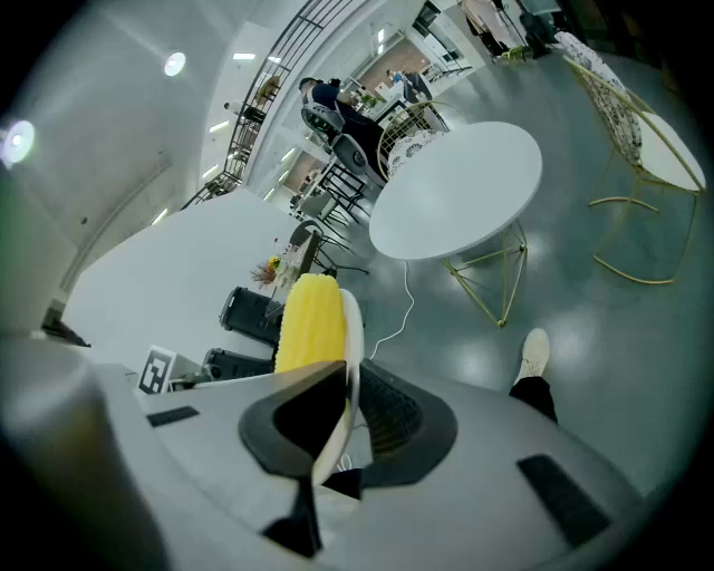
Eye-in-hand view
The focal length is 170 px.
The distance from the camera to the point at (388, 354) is 1.03 meters.
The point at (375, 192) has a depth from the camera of 2.50 meters.
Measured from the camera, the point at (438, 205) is 0.34 meters away.
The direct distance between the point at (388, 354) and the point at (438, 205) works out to 0.94 meters.
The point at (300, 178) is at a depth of 4.53 meters.
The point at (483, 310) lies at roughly 0.70 meters from the camera.
